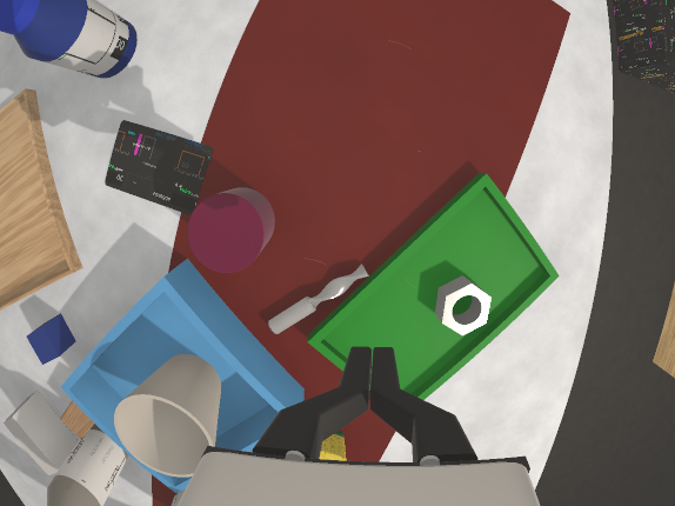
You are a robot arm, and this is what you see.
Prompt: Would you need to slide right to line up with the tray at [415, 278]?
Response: Yes.

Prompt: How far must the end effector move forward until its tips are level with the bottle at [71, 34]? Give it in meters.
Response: 0.032 meters.

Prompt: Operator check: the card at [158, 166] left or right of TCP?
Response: Left.

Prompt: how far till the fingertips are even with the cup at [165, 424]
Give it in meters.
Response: 0.068 meters.

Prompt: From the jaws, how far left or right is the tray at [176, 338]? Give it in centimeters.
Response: Left: 17.0 centimeters.

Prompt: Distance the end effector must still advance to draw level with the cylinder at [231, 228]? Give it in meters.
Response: 0.074 meters.

